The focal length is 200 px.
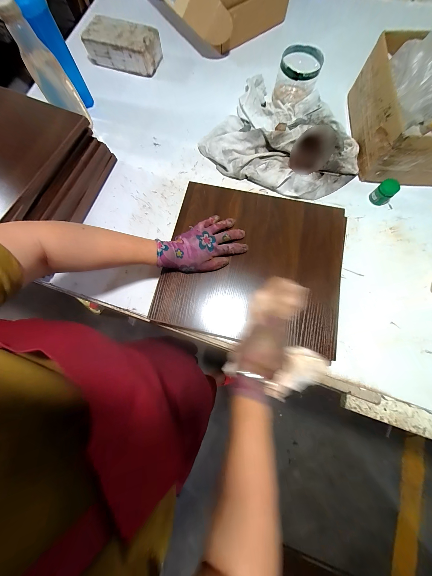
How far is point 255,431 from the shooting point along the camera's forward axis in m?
0.280

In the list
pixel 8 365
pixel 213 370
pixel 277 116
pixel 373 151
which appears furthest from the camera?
pixel 213 370

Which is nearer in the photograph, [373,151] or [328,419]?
[373,151]

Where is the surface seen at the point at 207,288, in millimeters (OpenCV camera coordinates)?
(-18, 2, 429)

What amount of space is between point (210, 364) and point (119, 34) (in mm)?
1428

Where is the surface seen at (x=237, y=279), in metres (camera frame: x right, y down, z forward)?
(0.047, -0.020, 0.445)

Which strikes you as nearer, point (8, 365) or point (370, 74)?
point (8, 365)

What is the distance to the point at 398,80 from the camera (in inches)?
17.25

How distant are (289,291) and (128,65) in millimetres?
888

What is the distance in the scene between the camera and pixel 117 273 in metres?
0.470

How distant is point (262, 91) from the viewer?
0.604 metres

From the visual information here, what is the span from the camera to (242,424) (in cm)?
29.1

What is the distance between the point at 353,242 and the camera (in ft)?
1.573

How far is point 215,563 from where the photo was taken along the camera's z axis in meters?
0.202

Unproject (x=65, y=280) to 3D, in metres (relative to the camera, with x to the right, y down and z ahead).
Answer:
(-0.340, -0.016, 0.456)

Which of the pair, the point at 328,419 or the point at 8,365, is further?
the point at 328,419

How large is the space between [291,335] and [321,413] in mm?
1196

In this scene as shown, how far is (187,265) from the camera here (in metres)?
0.409

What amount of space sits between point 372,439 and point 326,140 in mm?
1483

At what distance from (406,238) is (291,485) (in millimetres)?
1363

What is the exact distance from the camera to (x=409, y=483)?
112.7cm

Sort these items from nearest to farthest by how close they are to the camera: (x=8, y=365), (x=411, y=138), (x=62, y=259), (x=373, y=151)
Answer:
(x=8, y=365)
(x=62, y=259)
(x=411, y=138)
(x=373, y=151)

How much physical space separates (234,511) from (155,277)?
0.395m
